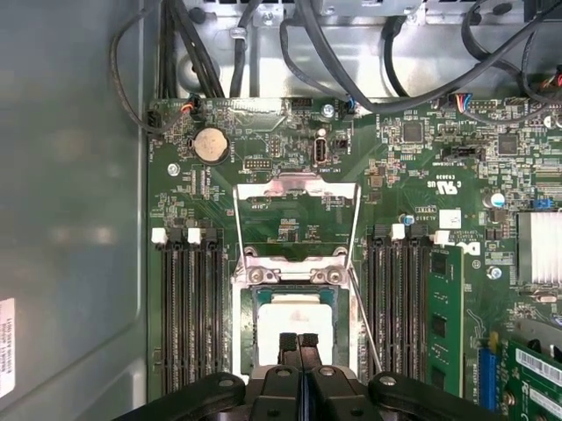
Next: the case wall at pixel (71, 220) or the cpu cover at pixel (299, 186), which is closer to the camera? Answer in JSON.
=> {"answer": "case wall"}
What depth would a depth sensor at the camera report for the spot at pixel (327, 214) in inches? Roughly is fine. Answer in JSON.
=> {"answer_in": 8}
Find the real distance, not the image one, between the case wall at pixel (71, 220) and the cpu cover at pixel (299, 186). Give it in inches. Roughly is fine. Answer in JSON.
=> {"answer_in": 5}
